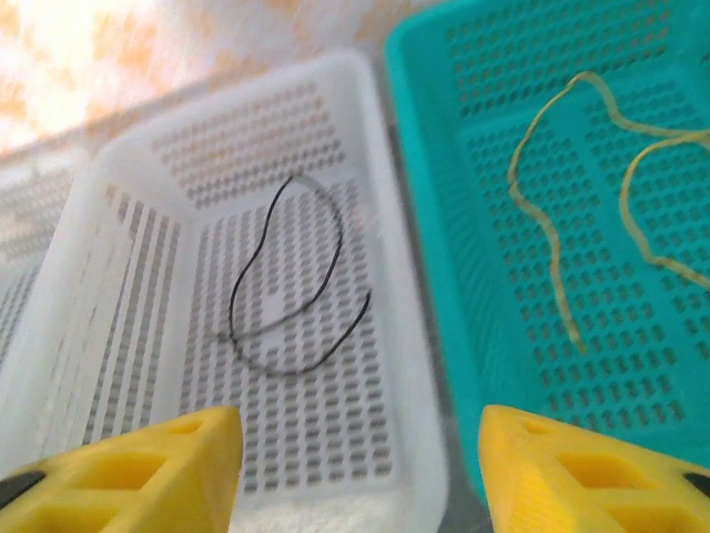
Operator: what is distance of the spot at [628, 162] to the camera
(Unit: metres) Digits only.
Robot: 0.327
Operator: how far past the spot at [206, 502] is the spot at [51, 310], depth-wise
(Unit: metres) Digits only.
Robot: 0.229
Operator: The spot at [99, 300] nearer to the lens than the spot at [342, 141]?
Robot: Yes.
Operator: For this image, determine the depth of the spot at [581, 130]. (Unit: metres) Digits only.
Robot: 0.353
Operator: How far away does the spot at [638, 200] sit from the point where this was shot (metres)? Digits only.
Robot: 0.310
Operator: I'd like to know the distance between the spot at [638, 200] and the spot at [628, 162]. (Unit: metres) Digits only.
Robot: 0.036
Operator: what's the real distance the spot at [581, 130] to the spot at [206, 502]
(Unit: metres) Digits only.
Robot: 0.380
